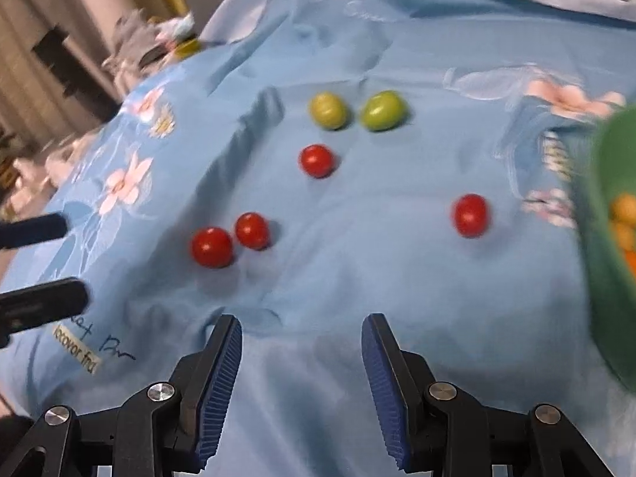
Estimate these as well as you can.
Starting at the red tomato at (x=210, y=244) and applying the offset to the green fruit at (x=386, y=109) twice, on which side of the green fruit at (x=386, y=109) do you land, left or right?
Right.
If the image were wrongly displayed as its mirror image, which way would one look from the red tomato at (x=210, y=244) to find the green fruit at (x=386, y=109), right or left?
Left.
